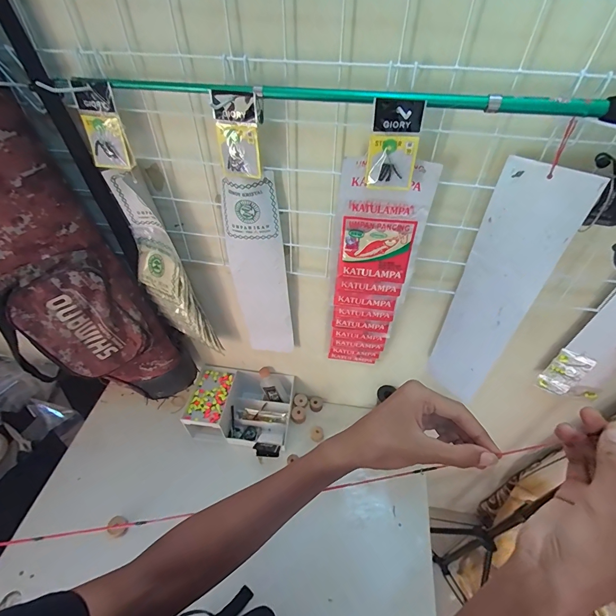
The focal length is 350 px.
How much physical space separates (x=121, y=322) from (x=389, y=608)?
687mm

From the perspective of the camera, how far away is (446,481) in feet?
3.69

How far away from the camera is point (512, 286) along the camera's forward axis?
18.34 inches

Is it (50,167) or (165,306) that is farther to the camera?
(165,306)

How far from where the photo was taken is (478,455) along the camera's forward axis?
302mm

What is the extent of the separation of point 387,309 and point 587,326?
30.8 cm

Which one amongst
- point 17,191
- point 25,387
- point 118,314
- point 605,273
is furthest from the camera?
point 25,387

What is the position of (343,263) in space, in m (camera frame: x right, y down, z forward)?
(0.053, -0.066, 0.514)

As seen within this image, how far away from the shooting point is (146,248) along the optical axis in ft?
1.87

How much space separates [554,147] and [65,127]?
0.61 metres

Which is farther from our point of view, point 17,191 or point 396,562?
point 396,562

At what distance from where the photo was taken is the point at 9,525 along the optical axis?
2.259 feet

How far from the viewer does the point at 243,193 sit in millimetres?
462

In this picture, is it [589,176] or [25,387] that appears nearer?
[589,176]

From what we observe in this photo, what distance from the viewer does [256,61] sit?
377 millimetres

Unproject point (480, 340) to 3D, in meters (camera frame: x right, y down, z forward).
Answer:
(0.269, 0.051, 0.541)

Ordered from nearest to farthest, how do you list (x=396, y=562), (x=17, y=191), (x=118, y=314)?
1. (x=17, y=191)
2. (x=118, y=314)
3. (x=396, y=562)

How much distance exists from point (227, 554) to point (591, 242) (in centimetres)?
58.5

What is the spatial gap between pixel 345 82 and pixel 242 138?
13.0cm

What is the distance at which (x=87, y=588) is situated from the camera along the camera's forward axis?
0.30 metres

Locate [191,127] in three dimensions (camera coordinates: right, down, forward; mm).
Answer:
(-146, -226, 435)

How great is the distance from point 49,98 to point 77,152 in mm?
94

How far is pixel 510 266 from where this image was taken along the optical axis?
0.45m
